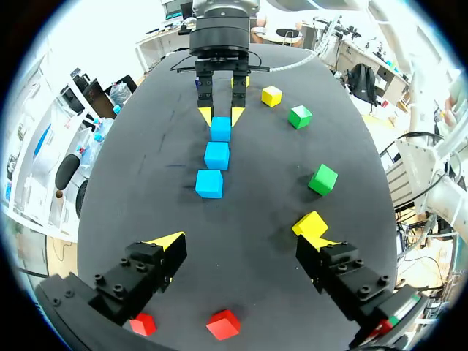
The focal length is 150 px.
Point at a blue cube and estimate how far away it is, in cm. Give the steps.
Pixel: (220, 129)
Opposite edges: (210, 129), (230, 129)
Size in pixels = 230 - 210 = 20 px
Physical size ≈ 3.1 cm
Depth = focal length × physical size / size in pixels = 150 × 3.1 / 20 = 23.2 cm
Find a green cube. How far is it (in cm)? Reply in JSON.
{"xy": [322, 182], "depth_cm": 18.9}
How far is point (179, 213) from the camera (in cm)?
20.7
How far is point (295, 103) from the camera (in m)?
0.297
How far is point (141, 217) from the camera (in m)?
0.204
